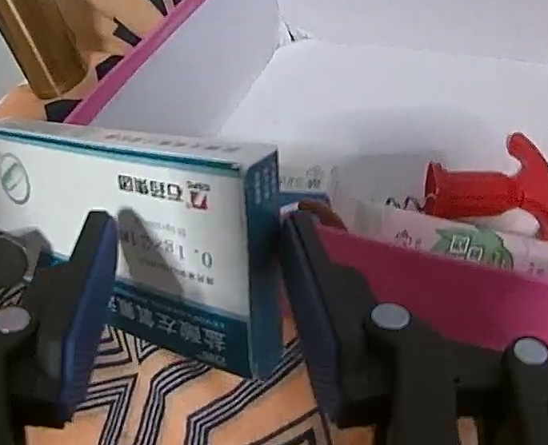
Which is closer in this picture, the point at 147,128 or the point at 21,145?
the point at 21,145

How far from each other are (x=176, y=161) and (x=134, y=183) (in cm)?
1.5

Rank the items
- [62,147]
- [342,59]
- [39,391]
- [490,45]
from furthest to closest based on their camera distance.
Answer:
[342,59] → [490,45] → [62,147] → [39,391]

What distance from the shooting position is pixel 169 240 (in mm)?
123

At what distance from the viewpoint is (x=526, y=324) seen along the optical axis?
0.155m

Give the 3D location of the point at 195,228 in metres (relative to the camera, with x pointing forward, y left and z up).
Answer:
(0.118, 0.019, -0.001)

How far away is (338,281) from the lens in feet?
0.321

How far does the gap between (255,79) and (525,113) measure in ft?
0.708

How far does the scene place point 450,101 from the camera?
12.79 inches

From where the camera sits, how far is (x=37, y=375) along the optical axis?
7.1 centimetres

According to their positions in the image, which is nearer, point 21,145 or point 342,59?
point 21,145

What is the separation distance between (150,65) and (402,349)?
0.857ft

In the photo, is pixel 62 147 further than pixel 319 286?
Yes

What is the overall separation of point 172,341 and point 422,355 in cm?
8.0

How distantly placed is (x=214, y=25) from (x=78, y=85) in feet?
0.730

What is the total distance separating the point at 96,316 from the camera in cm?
9.2

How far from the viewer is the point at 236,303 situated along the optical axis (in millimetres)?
123

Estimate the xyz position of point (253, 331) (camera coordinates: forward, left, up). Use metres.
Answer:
(0.127, 0.005, -0.029)

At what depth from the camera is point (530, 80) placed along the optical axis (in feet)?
1.025

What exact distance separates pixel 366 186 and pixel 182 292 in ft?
0.648

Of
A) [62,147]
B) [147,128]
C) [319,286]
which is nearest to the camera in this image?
[319,286]

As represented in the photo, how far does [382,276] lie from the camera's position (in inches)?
6.74

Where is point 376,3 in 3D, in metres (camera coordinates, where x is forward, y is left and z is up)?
(0.345, -0.083, 0.162)
